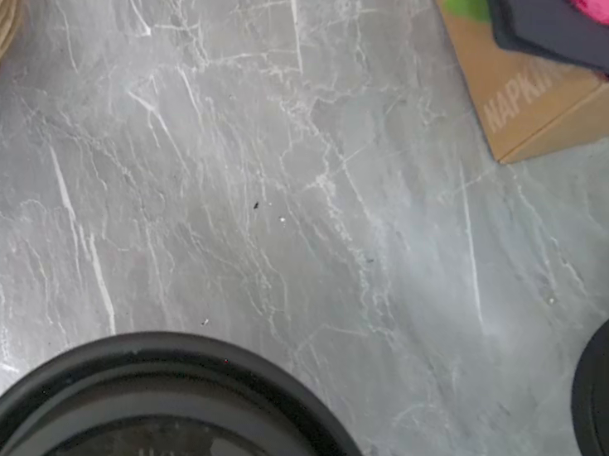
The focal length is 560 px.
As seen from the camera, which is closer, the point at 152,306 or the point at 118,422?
the point at 118,422

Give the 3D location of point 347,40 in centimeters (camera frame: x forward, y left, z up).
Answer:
(27.4, -1.5, 7.6)

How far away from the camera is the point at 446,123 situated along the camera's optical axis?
27.4cm

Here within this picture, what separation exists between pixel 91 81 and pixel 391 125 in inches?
5.22

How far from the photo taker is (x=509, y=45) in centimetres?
18.8

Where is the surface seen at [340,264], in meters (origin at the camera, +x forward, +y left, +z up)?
(0.245, -0.012, -0.015)

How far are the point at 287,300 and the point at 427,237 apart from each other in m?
0.065

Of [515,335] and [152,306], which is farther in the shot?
[515,335]

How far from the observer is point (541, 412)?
0.248 m

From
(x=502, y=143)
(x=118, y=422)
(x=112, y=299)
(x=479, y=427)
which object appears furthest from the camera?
(x=502, y=143)

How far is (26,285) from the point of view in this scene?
0.211 m

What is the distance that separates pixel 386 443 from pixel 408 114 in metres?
0.133

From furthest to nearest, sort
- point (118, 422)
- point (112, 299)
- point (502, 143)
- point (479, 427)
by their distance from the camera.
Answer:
point (502, 143) > point (479, 427) > point (112, 299) > point (118, 422)

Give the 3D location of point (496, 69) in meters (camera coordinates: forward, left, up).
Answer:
(0.258, -0.071, 0.056)

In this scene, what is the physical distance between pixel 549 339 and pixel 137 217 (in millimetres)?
176

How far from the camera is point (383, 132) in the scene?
10.47 inches

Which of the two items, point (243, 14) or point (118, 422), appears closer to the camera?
point (118, 422)

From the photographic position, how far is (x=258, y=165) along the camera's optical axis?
0.248 metres

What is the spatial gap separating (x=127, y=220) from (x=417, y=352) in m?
0.130

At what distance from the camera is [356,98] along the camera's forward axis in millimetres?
267

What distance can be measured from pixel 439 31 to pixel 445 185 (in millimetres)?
68

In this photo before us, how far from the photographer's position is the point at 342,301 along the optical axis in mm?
241

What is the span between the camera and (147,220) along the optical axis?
230 millimetres
